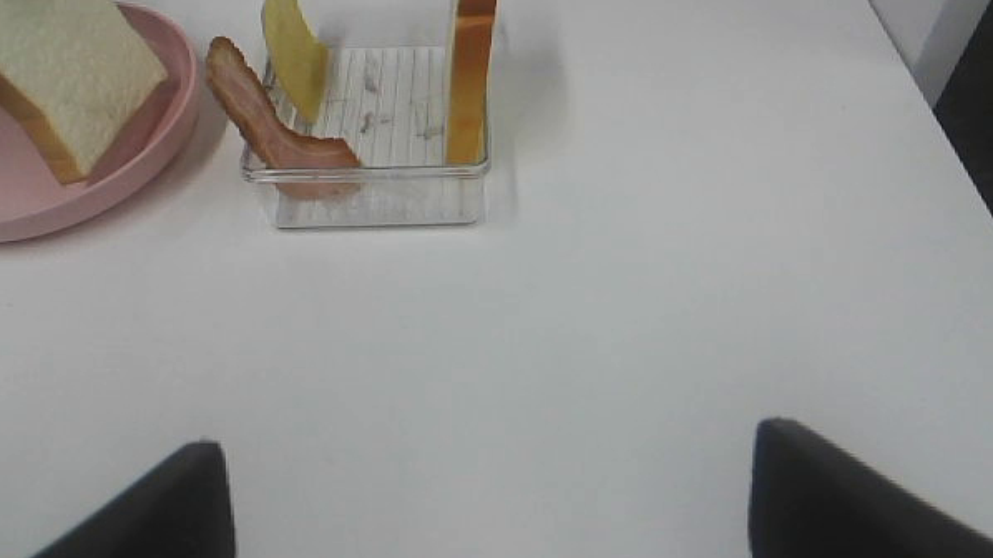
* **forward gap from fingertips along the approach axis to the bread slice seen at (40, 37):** 36.3 centimetres.
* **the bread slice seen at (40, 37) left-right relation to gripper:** Left.
